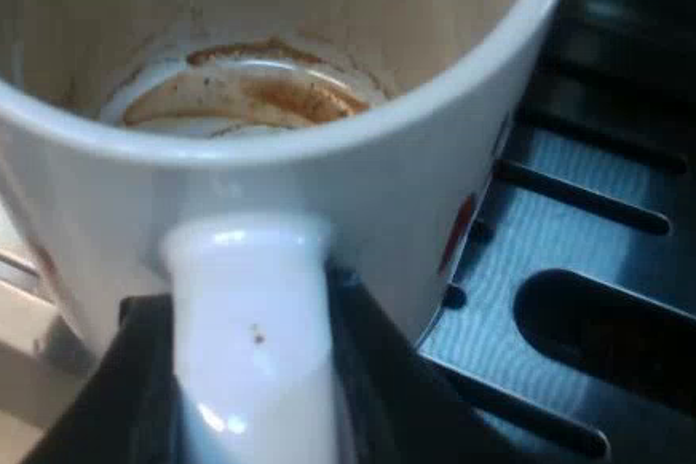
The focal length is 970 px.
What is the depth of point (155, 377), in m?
0.09
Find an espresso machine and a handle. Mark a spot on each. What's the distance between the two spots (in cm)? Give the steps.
Espresso machine: at (581, 348), depth: about 18.7 cm
Handle: at (254, 375), depth: about 9.4 cm
Offset across the image: about 6.6 cm
Depth offset = 18.7 - 9.4 = 9.3 cm
Total distance = sqrt(offset across the image^2 + depth offset^2) = sqrt(6.6^2 + 9.3^2) = 11.4 cm
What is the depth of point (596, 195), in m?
0.20
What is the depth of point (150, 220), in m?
0.11
